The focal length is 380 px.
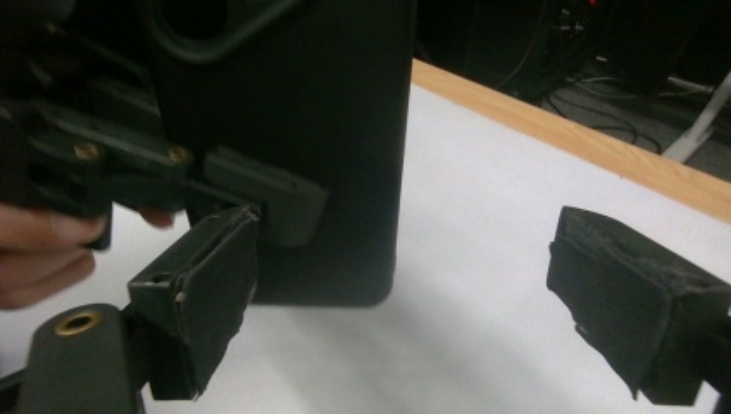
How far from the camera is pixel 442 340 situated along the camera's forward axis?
0.808 feet

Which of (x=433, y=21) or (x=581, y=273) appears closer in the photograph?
(x=581, y=273)

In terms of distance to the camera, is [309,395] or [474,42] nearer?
[309,395]

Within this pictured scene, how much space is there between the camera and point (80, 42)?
0.14 meters

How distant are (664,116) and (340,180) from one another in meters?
1.93

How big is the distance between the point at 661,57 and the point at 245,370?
68.00 inches

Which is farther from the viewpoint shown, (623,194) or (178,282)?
(623,194)

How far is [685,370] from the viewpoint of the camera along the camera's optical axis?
0.212 ft

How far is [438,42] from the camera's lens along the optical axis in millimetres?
1479

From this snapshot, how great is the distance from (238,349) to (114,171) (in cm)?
17.6

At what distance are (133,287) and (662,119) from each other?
197.9cm

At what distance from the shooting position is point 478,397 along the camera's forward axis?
0.723 ft

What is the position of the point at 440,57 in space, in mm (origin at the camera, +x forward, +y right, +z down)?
(1515, 307, -601)

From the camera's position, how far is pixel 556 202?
1.097 ft

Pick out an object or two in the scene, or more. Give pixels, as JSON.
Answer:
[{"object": "case", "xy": [293, 111]}]

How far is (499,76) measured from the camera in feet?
4.92

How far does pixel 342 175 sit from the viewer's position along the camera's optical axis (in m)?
0.13

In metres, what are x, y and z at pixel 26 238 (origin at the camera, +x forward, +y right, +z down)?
(0.110, -0.099, 0.010)
